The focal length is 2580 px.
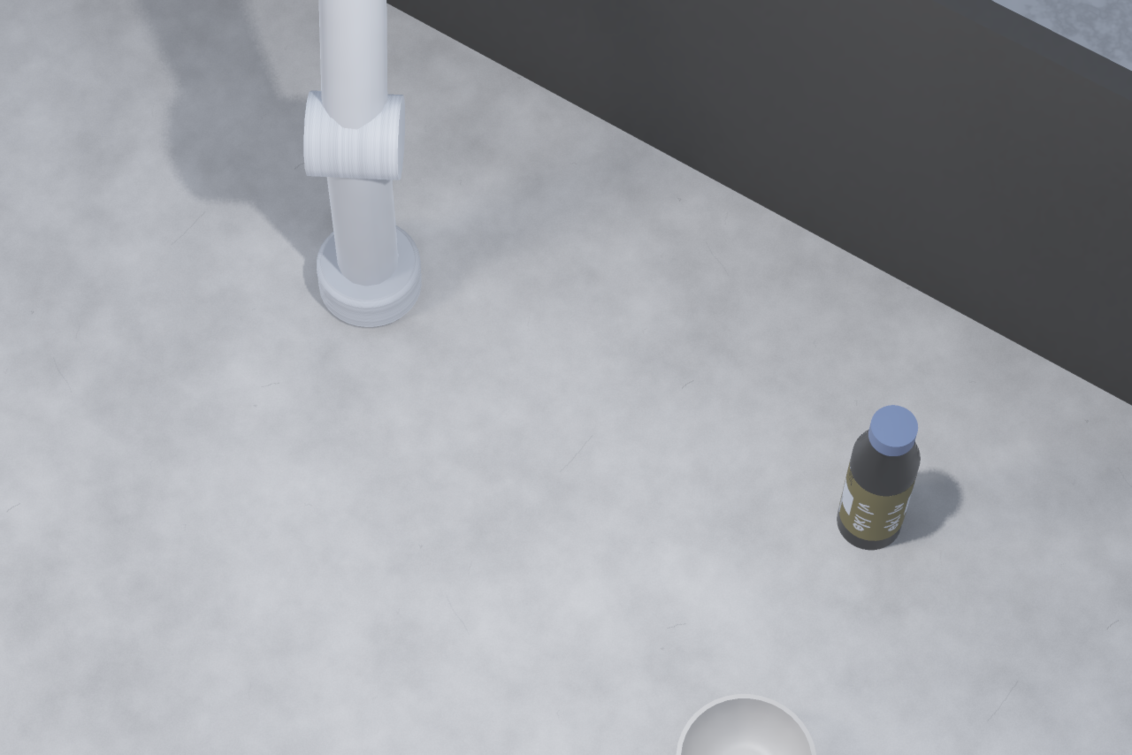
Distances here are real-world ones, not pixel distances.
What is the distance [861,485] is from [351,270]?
385 mm

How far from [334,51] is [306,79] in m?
0.313

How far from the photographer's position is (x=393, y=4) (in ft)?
6.413

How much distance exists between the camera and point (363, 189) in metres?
1.692

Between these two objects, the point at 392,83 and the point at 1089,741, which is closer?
the point at 1089,741

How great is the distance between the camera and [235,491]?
175.8 cm

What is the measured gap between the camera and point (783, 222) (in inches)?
73.57

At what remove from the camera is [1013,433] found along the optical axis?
178.8cm

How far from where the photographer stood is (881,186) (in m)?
1.768

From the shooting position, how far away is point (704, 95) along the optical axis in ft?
5.925

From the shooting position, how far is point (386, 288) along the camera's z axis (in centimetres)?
179.7

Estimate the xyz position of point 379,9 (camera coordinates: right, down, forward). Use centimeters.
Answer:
(-11.6, -22.9, 160.5)

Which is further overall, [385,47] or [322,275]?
[322,275]

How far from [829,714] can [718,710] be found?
0.256 ft

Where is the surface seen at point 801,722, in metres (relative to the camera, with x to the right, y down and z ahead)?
(0.151, 0.221, 1.651)

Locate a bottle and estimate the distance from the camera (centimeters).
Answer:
[880,479], 165.6 centimeters

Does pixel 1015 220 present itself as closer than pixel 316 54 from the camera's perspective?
Yes

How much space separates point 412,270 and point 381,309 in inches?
1.38
